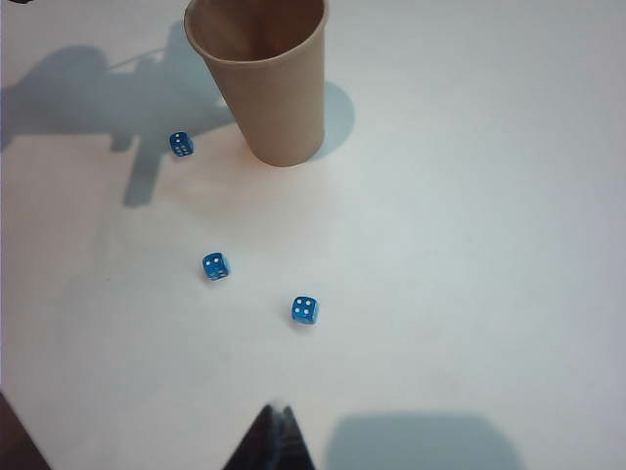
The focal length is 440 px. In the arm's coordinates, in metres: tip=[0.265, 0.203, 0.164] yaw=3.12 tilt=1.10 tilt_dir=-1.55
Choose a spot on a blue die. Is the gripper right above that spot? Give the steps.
Blue die: at (305, 305)
Spot straight below the gripper: (326, 461)
Error right in the image: about -0.011 m
Error up in the image: about 0.072 m
Image right, in the arm's axes = (cos(yaw), sin(yaw)) = (cos(3.12), sin(3.12)) = (-1.000, 0.022)
Image up, in the arm's axes = (-sin(yaw), cos(yaw)) = (-0.022, -1.000)
Move = error right * image right + error up * image up = -0.011 * (-1.000, 0.022) + 0.072 * (-0.022, -1.000) = (0.009, -0.072) m
Goal = tip + move = (0.265, 0.203) + (0.009, -0.072) = (0.274, 0.131) m
Distance to move = sqrt(0.009^2 + (-0.072)^2) = 0.073 m
Lined up (within 0.02 m)? 0.073 >= 0.02, so no
